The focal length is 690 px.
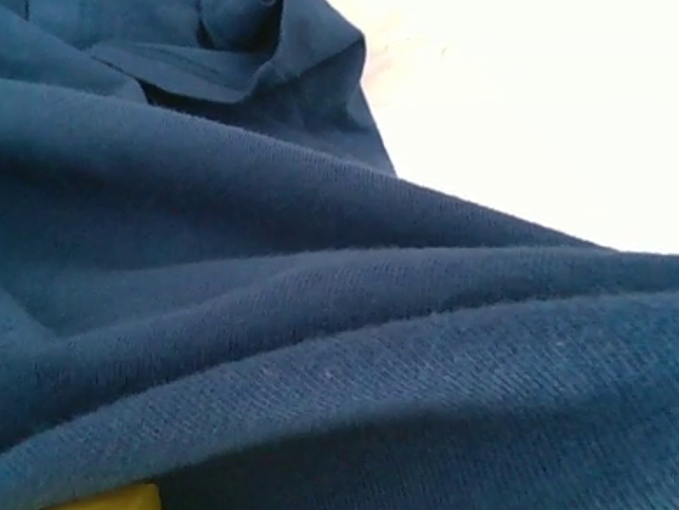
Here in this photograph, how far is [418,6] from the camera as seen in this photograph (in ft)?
1.16

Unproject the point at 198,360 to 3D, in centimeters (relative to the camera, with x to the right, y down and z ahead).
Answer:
(-1.8, 1.3, 8.6)

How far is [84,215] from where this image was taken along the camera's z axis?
155 mm

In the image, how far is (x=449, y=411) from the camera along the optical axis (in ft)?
0.22

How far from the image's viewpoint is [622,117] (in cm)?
42.1

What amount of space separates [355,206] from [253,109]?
14.3 centimetres

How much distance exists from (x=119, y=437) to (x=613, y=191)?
1.215ft

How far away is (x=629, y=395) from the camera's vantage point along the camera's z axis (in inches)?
2.49

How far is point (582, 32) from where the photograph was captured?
0.43 m

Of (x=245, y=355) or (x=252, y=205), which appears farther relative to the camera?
(x=252, y=205)

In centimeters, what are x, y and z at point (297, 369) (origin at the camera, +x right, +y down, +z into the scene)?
(-0.4, 1.2, 7.1)

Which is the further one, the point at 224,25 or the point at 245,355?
the point at 224,25

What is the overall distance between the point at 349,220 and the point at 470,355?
5.2cm

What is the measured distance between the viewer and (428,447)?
0.228 feet

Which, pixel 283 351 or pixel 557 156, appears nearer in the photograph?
pixel 283 351

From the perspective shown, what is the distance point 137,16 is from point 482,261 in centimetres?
21.5

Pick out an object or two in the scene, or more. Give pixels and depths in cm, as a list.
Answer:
- t-shirt (323, 416): 6.9 cm
- sleeve hem (245, 23): 26.3 cm

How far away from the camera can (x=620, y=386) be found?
0.06 metres
